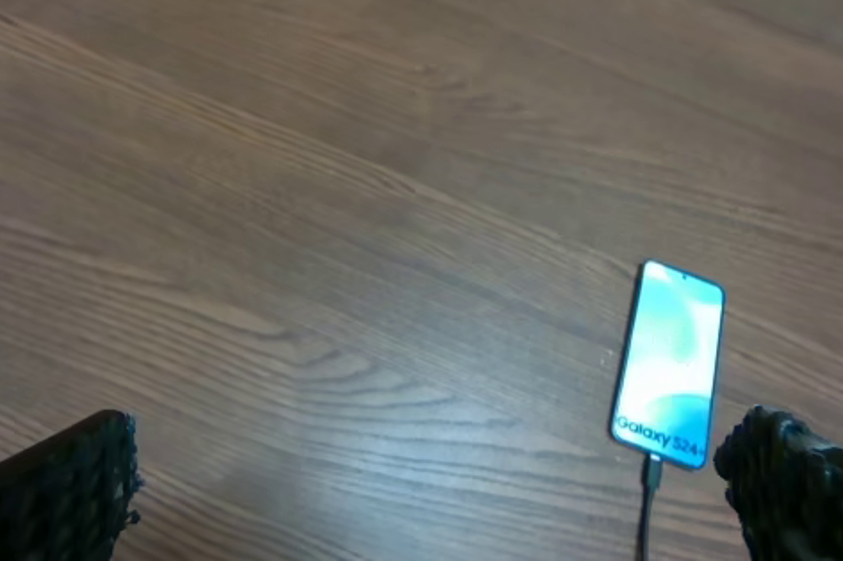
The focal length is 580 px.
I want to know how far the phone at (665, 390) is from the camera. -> 0.450 m from the camera.
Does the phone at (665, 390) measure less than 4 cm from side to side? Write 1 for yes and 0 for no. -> 0
